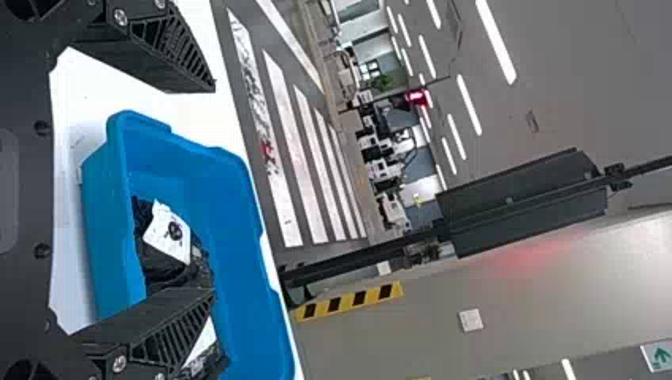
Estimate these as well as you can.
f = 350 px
The spot at pixel <579, 132> is how far from the camera? Use meters. Leave out the unit.

3.21

How much distance separates the camera from the spot at pixel <603, 274>? Use meters. Leave out the unit.

2.08

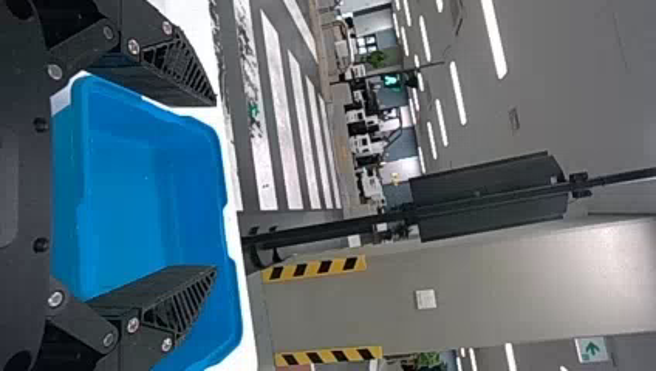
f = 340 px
The spot at pixel <542, 107> is how far from the camera? Use meters. Leave out the unit.

3.45

How much distance separates the camera from the spot at pixel <330, 44>? Use meters. Leave out the unit.

7.27

